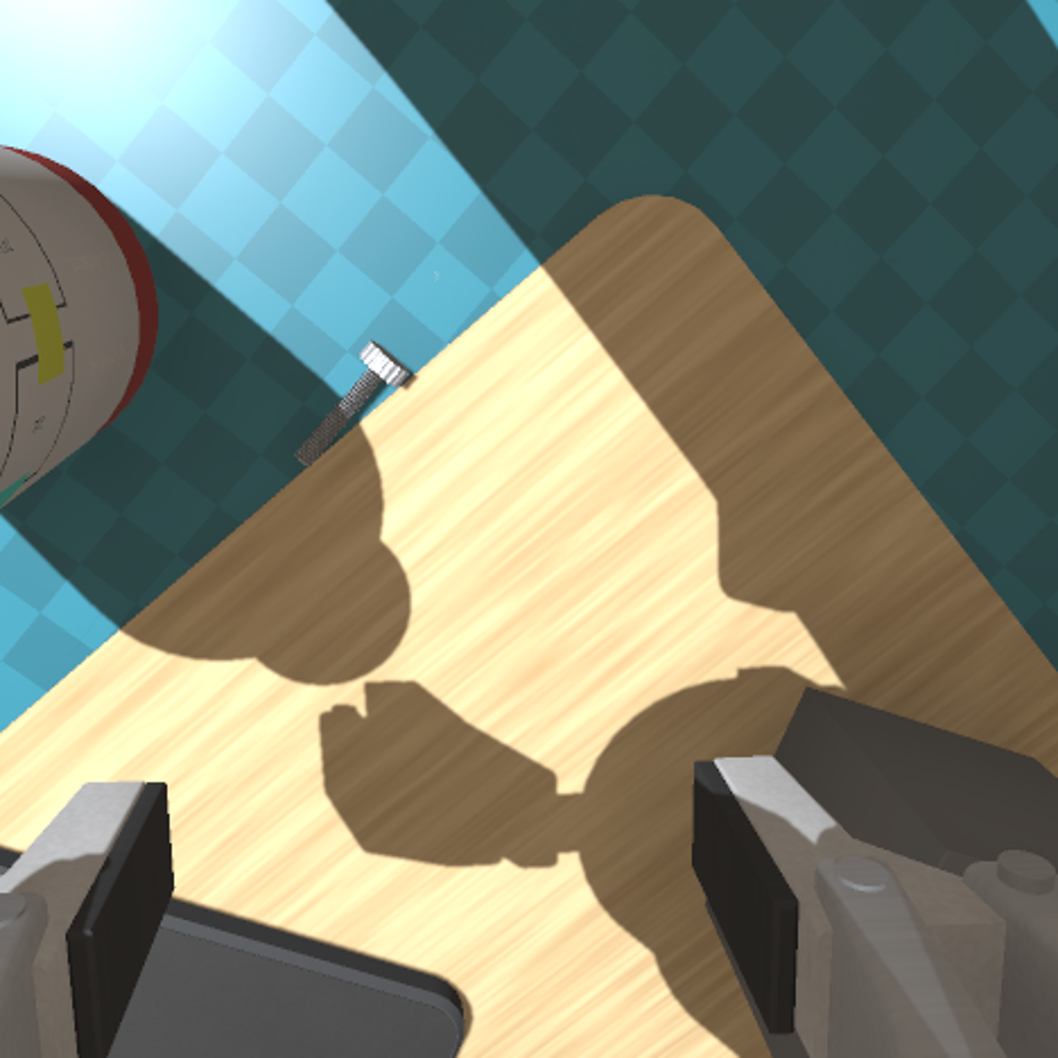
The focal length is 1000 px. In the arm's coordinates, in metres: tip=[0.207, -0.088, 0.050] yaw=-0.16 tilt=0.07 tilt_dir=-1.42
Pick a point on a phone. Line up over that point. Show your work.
Phone: at (181, 989)
Going straight down, the gripper lands at: (417, 565)
Offset right in the picture ≈ -0.053 m
Offset up in the picture ≈ -0.091 m
Picture right, in the arm's axes = (cos(yaw), sin(yaw)) = (cos(-0.16), sin(-0.16)) = (0.987, -0.159)
Picture up, in the arm's axes = (-sin(yaw), cos(yaw)) = (0.159, 0.987)
Move = offset right × picture right + offset up × picture up = -0.053 × (0.987, -0.159) + (-0.091) × (0.159, 0.987) = (-0.067, -0.081) m
Target = tip + move = (0.207, -0.088) + (-0.067, -0.081) = (0.140, -0.169) m
Distance to move = √((-0.067)² + (-0.081)²) = 0.105 m
Lined up already (within 0.02 m)? 0.105 ≥ 0.02, so no
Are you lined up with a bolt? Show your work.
Bolt: at (353, 399)
Going straight down, the gripper lands at: (417, 565)
Offset right in the picture ≈ -0.012 m
Offset up in the picture ≈ 0.036 m
Picture right, in the arm's axes = (cos(yaw), sin(yaw)) = (cos(-0.16), sin(-0.16)) = (0.987, -0.159)
Picture up, in the arm's axes = (-sin(yaw), cos(yaw)) = (0.159, 0.987)
Move = offset right × picture right + offset up × picture up = -0.012 × (0.987, -0.159) + 0.036 × (0.159, 0.987) = (-0.006, 0.037) m
Target = tip + move = (0.207, -0.088) + (-0.006, 0.037) = (0.201, -0.051) m
Distance to move = √((-0.006)² + 0.037²) = 0.037 m
Lined up (within 0.02 m)? 0.037 ≥ 0.02, so no
